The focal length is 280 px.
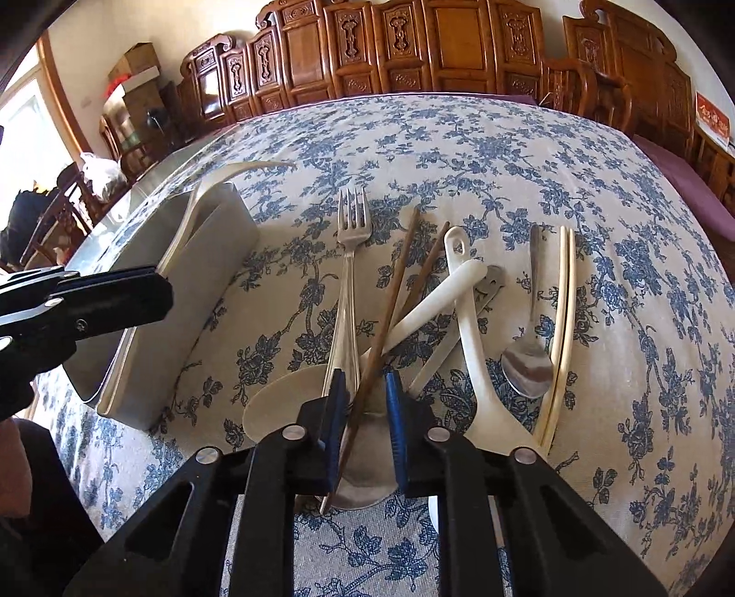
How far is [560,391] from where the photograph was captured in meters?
0.11

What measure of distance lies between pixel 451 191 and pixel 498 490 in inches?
9.11

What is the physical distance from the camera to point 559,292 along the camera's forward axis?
147 mm

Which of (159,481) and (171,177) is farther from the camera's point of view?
(171,177)

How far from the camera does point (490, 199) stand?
8.42 inches

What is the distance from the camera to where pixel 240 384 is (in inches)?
6.12

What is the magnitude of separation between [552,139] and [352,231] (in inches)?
13.33

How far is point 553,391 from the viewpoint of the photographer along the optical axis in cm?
11.5

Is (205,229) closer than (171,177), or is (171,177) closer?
(205,229)

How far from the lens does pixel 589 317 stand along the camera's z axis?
135mm

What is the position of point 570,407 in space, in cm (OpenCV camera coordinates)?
(10.5, 5.0, 11.1)

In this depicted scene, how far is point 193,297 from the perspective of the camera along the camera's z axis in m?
0.17

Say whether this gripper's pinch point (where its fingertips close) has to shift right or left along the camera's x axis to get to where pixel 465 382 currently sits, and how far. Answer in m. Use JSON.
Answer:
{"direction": "right", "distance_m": 0.049}

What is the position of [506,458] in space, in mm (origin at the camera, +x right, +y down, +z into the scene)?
(41, 43, 67)

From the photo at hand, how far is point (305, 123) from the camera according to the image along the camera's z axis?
1.480ft

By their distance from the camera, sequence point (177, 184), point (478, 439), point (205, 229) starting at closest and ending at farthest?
point (478, 439)
point (205, 229)
point (177, 184)

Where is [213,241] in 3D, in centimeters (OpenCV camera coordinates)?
(-11.3, -5.1, 18.5)

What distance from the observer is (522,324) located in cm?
14.4

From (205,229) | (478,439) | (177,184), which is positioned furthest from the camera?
(177,184)

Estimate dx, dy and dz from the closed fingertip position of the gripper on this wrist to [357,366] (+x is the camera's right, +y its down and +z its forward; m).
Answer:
(-0.006, -0.007, 0.019)

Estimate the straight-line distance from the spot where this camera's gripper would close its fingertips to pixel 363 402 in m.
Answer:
0.01

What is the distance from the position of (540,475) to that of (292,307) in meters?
0.17

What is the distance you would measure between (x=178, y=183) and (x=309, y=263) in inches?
18.61

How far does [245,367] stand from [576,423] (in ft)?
0.63

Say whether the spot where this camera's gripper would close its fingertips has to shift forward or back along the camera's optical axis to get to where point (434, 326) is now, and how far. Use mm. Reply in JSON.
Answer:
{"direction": "forward", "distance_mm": 26}

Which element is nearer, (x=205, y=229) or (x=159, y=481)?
(x=159, y=481)

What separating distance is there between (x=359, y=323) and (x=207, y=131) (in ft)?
6.39
